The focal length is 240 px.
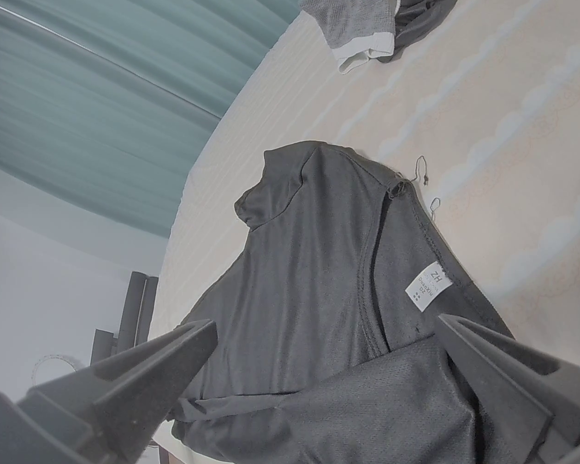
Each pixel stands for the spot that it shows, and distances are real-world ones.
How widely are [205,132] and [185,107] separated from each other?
227 millimetres

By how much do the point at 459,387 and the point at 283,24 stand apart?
154.2cm

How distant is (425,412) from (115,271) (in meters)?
2.731

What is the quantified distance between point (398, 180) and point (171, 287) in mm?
891

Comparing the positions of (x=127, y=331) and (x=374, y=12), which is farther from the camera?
(x=127, y=331)

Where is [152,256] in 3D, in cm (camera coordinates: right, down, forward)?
(-145.1, 27.7, 238.4)

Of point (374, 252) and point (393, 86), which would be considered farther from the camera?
point (393, 86)

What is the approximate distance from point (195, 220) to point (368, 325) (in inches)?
31.08

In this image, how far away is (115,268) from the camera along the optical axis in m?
2.127

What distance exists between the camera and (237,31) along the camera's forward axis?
1041 millimetres

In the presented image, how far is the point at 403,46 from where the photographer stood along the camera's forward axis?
22.2 centimetres

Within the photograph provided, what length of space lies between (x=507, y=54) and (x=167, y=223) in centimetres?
266.5

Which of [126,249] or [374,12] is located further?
[126,249]

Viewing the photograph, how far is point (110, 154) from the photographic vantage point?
5.251 feet

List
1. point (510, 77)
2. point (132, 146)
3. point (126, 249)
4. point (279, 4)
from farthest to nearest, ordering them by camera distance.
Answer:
point (126, 249)
point (132, 146)
point (279, 4)
point (510, 77)

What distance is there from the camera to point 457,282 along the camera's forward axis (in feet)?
0.414

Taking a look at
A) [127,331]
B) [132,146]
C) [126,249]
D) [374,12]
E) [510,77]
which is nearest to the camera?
[510,77]

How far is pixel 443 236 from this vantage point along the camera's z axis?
0.144 metres

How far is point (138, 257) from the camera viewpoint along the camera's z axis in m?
2.279

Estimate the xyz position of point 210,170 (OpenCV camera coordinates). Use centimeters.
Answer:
(-33.1, -24.6, 94.7)

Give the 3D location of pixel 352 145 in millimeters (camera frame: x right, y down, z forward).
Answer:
(70, -97, 252)

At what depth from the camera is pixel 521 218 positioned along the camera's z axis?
0.337ft

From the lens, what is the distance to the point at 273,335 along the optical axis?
0.860 feet
